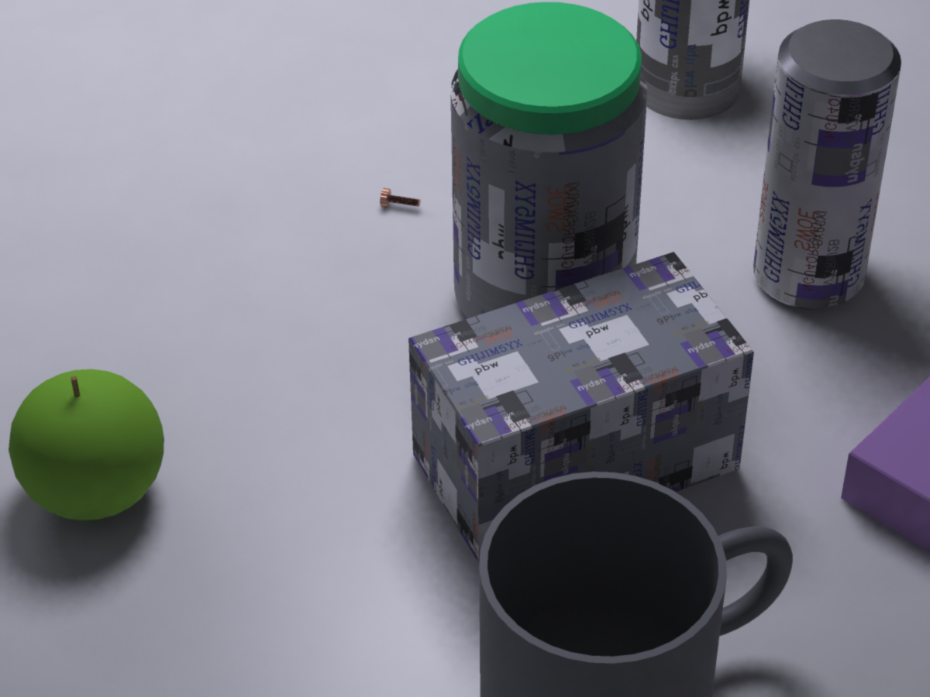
- Let me know the depth of the box at (580, 391). [cm]
- 84.9 centimetres
- Let me know the depth of point (449, 334). [cm]
- 87.3 centimetres
- Let me know the depth of the jar at (544, 152). [cm]
- 88.2 centimetres
- Let me know the depth of the bolt at (396, 199). [cm]
- 103.9 centimetres
- Let me know the depth of the mug at (611, 591). [cm]
- 85.3 centimetres
- Let me know the depth of point (462, 345). [cm]
- 86.9 centimetres
- does the camera sit more than 84 centimetres from point (153, 22)
- yes
- am i right that point (640, 146) is further from camera than point (656, 145)
- no
